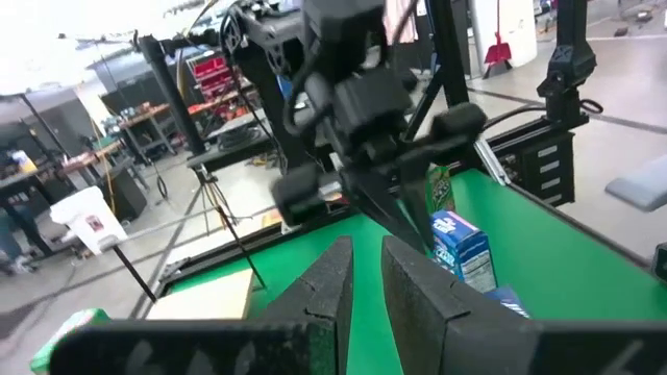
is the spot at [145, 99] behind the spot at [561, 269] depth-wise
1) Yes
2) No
1) Yes
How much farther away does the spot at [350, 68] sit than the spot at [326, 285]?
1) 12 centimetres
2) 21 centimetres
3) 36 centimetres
2) 21 centimetres
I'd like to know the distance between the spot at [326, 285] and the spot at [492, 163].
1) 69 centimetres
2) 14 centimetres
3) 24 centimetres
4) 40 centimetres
1) 69 centimetres
